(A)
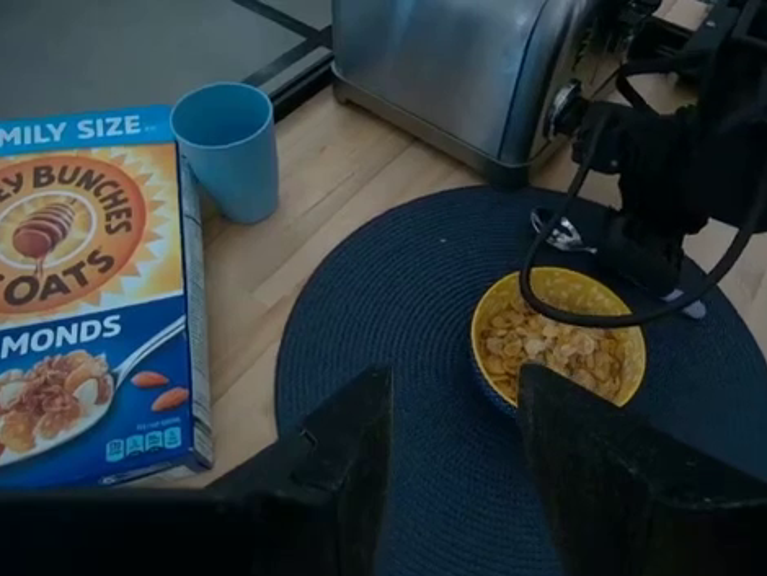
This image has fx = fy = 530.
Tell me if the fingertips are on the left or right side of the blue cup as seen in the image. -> right
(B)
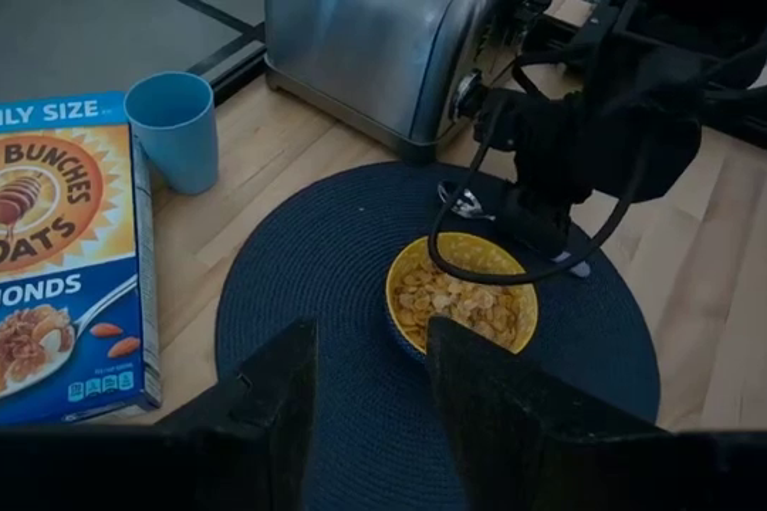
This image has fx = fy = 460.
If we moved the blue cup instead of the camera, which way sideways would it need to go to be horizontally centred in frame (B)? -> right
